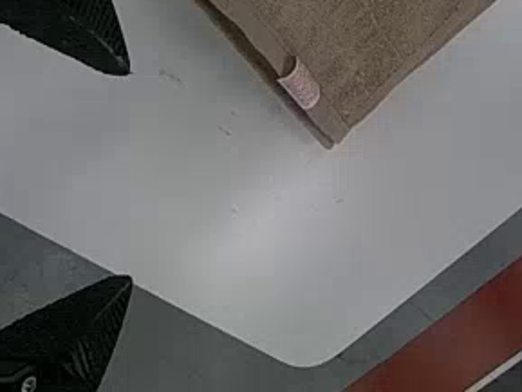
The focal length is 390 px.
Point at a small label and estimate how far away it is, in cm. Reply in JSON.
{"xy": [298, 84], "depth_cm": 21.8}
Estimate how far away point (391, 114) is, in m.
0.286
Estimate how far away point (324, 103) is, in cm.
24.7
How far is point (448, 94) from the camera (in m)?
0.292
